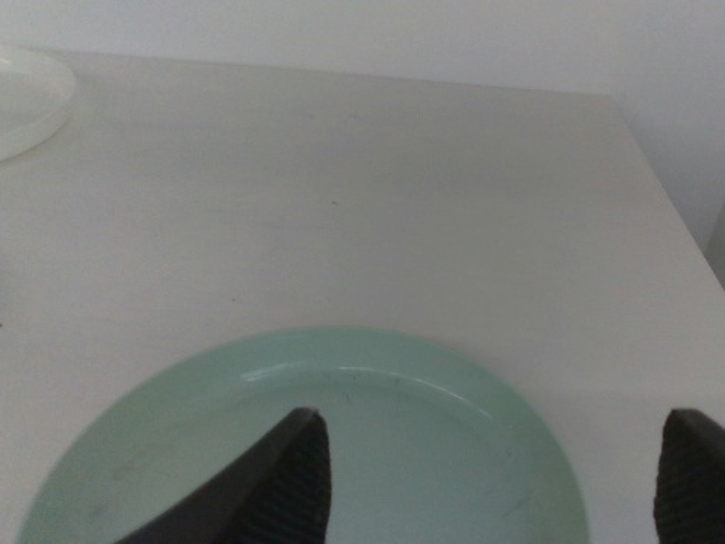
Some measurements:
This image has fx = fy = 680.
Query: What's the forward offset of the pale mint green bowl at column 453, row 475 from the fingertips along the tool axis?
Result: 120 millimeters
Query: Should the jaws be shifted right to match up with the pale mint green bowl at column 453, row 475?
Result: no
